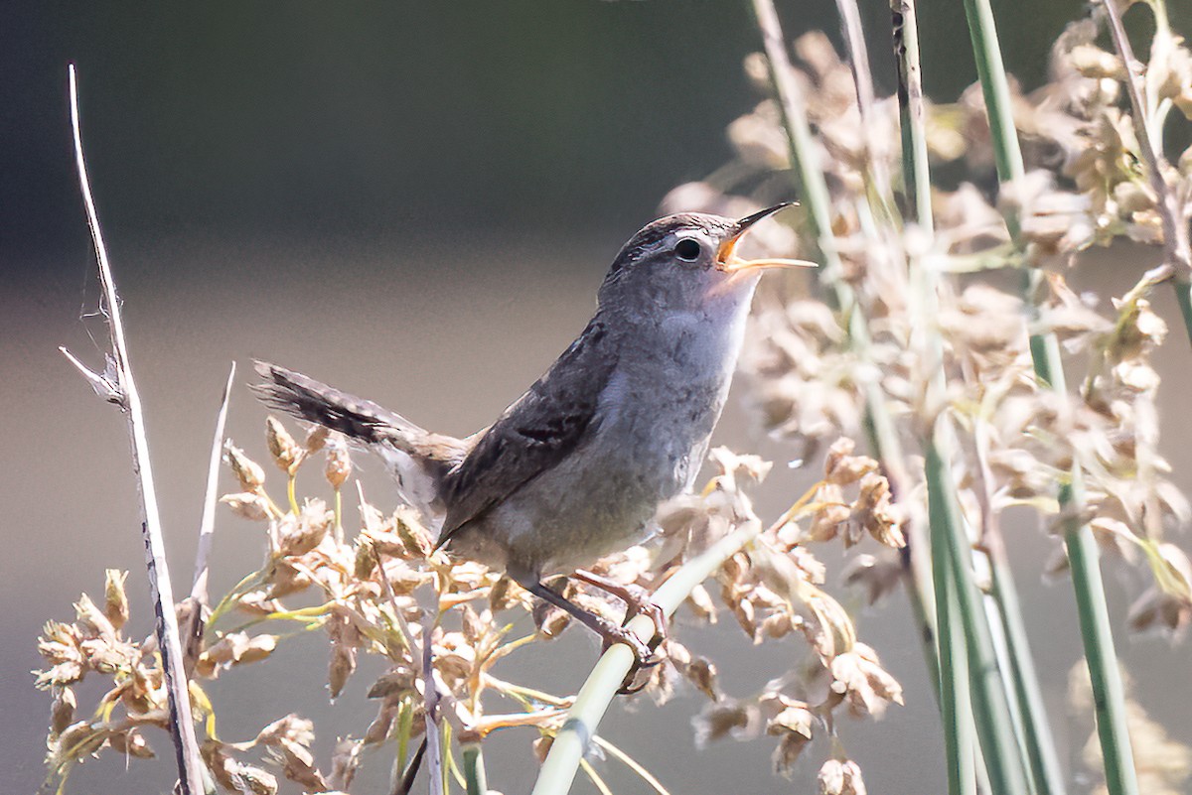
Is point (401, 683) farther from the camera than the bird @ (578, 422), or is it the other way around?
The bird @ (578, 422)
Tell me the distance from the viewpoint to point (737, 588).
Roughly 24.4 centimeters
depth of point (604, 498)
Roughly 31.7 centimeters
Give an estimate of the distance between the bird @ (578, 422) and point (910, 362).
Roughly 14.2 centimeters
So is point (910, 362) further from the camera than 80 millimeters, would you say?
Yes
